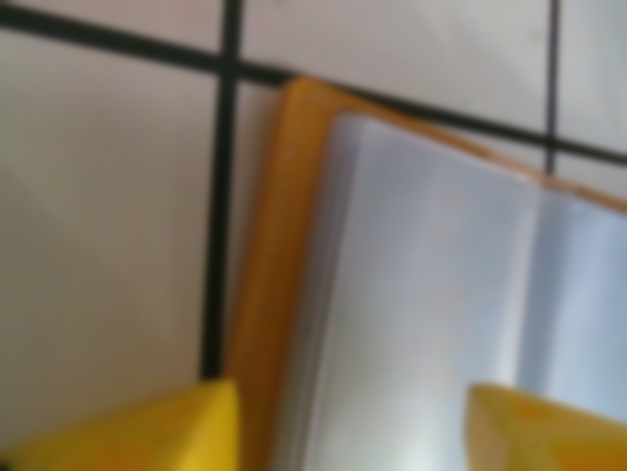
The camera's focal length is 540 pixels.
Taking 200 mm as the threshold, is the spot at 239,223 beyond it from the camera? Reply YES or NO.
NO.
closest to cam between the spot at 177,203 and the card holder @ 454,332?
spot at 177,203
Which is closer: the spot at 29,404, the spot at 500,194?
spot at 29,404
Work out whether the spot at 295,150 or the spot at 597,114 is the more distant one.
spot at 597,114
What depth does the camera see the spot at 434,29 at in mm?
127
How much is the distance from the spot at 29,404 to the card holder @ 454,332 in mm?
80
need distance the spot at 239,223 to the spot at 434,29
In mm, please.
68
